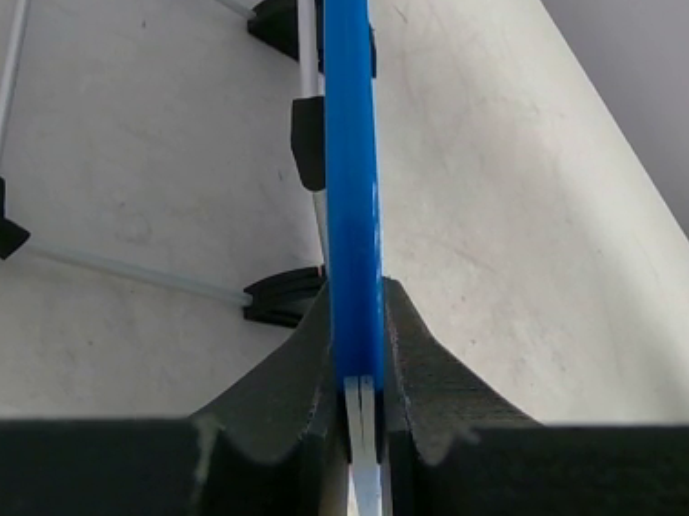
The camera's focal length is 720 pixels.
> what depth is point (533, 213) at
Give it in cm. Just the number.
50.3
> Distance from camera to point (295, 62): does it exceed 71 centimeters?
no
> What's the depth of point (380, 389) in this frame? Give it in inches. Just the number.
3.9
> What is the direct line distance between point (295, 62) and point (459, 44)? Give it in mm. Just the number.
200
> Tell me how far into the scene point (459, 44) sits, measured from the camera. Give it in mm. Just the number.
523
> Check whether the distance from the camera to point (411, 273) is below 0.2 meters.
no
